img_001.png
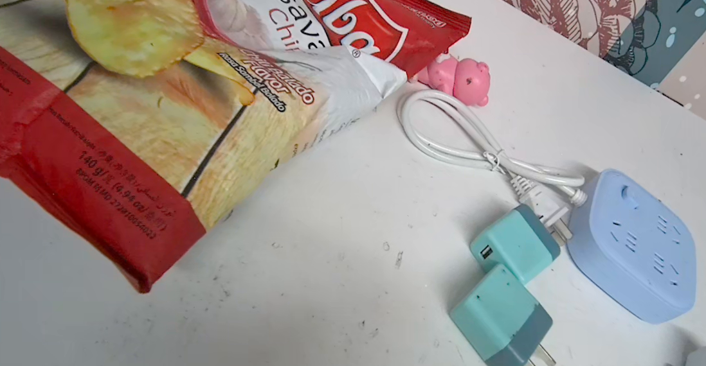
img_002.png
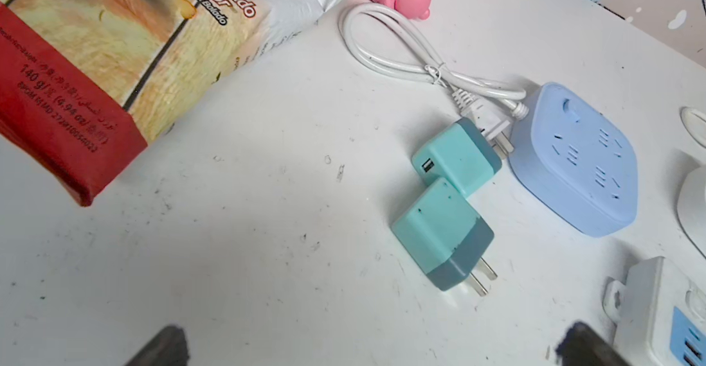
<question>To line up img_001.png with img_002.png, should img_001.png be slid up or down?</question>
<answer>up</answer>
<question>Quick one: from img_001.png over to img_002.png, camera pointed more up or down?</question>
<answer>down</answer>
